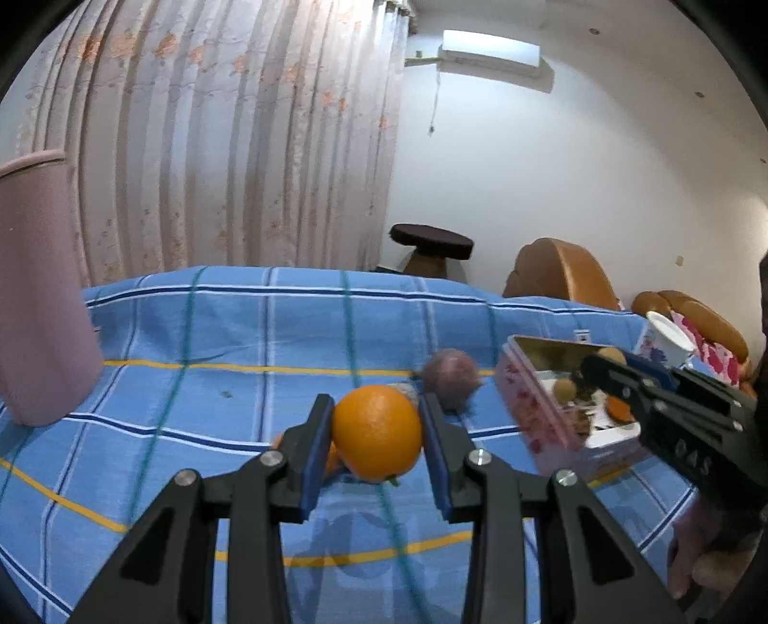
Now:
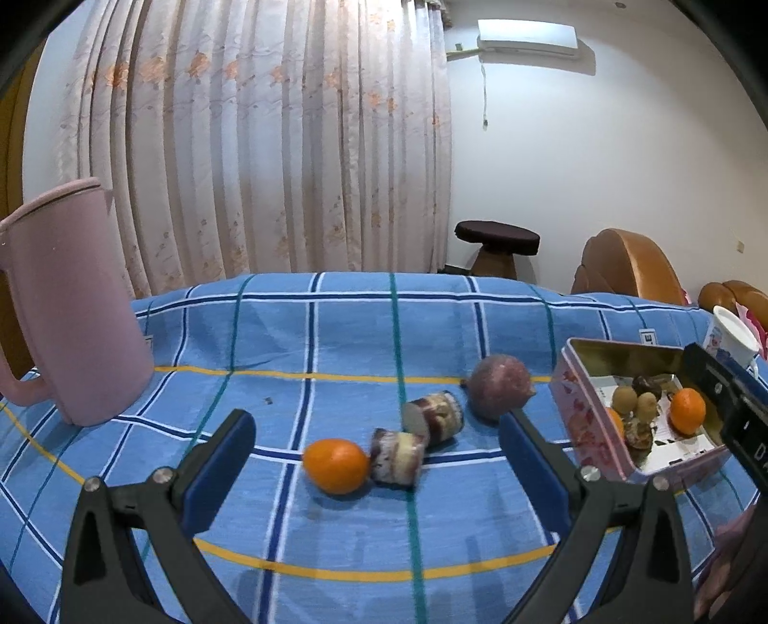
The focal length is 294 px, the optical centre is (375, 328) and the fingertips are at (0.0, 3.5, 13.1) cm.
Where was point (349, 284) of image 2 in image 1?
[304, 279]
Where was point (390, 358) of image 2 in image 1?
[343, 352]
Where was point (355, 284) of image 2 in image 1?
[309, 280]
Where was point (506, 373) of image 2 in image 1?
[458, 365]
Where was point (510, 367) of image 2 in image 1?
[461, 360]
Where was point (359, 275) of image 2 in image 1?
[312, 272]
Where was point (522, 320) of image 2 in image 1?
[467, 318]
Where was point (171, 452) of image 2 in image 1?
[134, 451]
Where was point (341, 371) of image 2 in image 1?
[297, 364]
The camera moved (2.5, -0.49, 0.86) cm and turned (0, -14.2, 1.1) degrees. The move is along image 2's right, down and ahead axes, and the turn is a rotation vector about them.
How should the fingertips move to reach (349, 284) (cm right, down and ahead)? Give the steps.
Match in image 1: (304, 279)
Lens distortion: too large to triangulate
Estimated depth ≈ 28.6 cm
Right of the camera = (x - centre x) * depth / focal length = (349 - 375) * 28.6 / 294 = -2.5 cm
Down from the camera = (y - centre y) * depth / focal length = (284 - 328) * 28.6 / 294 = -4.3 cm
Offset = (right, down, depth) - fingertips = (-2.5, -4.3, 28.6) - (0.0, 3.5, 13.1) = (-2.5, -7.8, 15.5) cm
Between the fingers? no
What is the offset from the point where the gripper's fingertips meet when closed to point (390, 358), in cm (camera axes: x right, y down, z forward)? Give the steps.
Match in image 1: (343, 352)
Lens distortion: small
Without the rotation = (343, 352) rotated by (0, 14.2, -1.1) degrees = (417, 352)
Shift in x = 417 - 390 = 27 px
Pixels from centre = 417 - 375 = 42 px
Depth = (focal length * move right - pixels from centre * move ahead) / shift = (294 * 2.5 - 42 * 0.86) / 27 = (735 - 36.12) / 27 = 698.88 / 27 = 25.9 cm
Right of the camera = (x - centre x) * depth / focal length = (390 - 375) * 25.9 / 294 = 1.3 cm
Down from the camera = (y - centre y) * depth / focal length = (358 - 328) * 25.9 / 294 = 2.6 cm
Offset = (right, down, depth) - fingertips = (1.3, 2.6, 25.9) - (0.0, 3.5, 13.1) = (1.3, -0.9, 12.8) cm
Between the fingers? no
